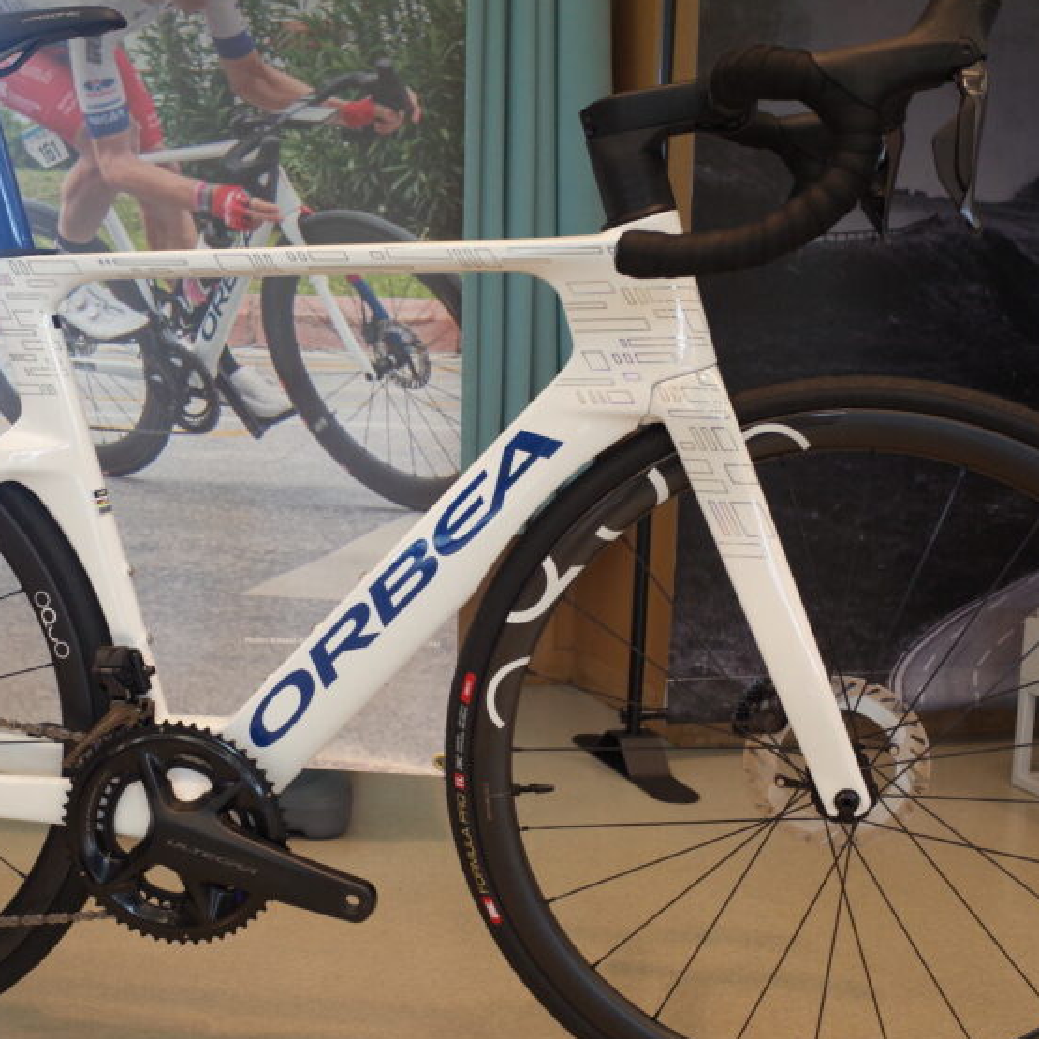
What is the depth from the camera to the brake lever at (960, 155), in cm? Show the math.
Edges: (980, 60), (968, 225)
True size parallel to the image plane ≈ 10.9 cm
Apparent size = sqrt((980 - 968)^2 + (225 - 60)^2) = 165 px
Focal length ≈ 1490 px
Depth = focal length * true size / apparent size = 1490 * 10.9 / 165 = 98.4 cm
